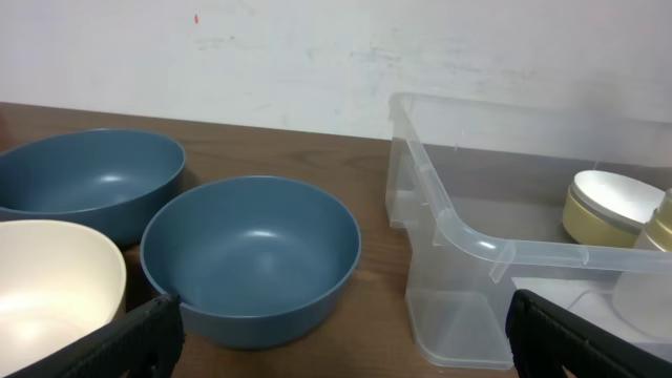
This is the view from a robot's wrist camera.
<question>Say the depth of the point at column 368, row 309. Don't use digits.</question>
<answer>thirty centimetres</answer>
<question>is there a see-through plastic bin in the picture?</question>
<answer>yes, on the right</answer>
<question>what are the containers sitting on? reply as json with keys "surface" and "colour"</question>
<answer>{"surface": "tabletop", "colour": "brown"}</answer>
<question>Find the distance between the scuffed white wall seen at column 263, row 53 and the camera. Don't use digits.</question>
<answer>fifty-four centimetres</answer>
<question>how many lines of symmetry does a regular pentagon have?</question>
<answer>a regular pentagon has five lines of symmetry.</answer>
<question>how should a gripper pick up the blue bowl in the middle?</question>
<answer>pinch its rim gently, one finger inside</answer>
